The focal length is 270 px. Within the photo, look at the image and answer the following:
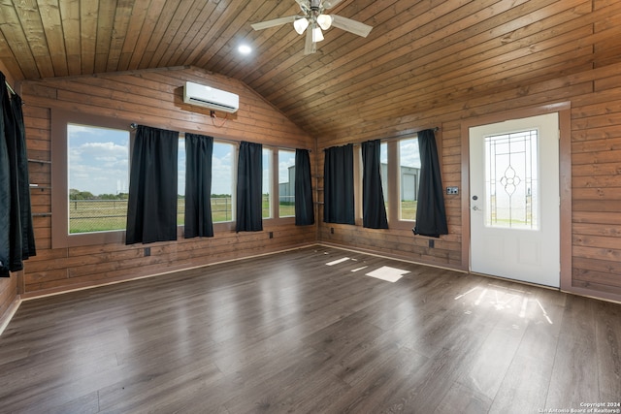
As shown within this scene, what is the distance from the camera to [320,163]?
6.21m

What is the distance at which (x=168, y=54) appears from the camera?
3736 millimetres

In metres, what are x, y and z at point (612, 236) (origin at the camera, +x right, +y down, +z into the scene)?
(3.22, 0.31, 2.89)

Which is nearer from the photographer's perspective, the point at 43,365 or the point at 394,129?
the point at 43,365

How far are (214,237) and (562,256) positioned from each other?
4.84 metres

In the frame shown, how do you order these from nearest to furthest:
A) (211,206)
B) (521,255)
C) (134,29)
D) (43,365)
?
1. (43,365)
2. (134,29)
3. (521,255)
4. (211,206)

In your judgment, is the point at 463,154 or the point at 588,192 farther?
the point at 463,154

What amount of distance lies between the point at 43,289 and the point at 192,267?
5.63 ft

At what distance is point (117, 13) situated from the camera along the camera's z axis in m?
2.48

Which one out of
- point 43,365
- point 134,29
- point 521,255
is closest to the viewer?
point 43,365

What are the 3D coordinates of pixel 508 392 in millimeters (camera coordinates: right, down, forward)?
(1140, 1064, 1557)

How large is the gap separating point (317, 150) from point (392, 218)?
2.41 m

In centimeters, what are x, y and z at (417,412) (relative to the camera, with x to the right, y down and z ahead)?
(57, 108, 143)

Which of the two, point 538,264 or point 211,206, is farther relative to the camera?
point 211,206

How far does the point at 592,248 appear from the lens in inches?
118

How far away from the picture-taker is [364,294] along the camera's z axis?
3.17 meters

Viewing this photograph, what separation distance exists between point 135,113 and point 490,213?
519cm

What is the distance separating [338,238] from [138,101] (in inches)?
169

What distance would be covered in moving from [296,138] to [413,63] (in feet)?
9.52

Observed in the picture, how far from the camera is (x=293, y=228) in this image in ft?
19.3

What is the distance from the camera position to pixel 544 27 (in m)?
2.69

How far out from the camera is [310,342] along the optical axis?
2.12 m

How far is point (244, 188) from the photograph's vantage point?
16.2ft
